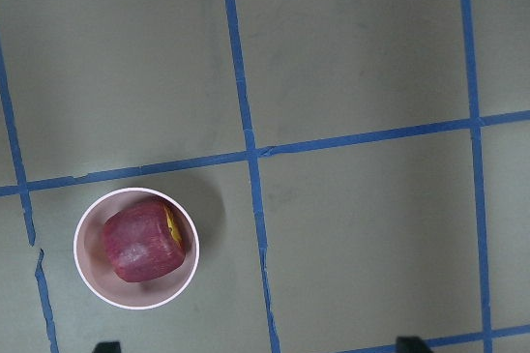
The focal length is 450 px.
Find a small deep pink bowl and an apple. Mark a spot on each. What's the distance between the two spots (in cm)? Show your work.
Small deep pink bowl: at (153, 293), depth ~ 44.5 cm
Apple: at (141, 239), depth ~ 41.1 cm
Offset across the image ~ 5.8 cm
Depth offset = 44.5 - 41.1 = 3.4 cm
Total distance = sqrt(offset across the image**2 + depth offset**2) = sqrt(5.8**2 + 3.4**2) = 6.7 cm
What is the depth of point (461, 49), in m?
0.455
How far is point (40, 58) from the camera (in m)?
0.452
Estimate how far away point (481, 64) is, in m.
0.457
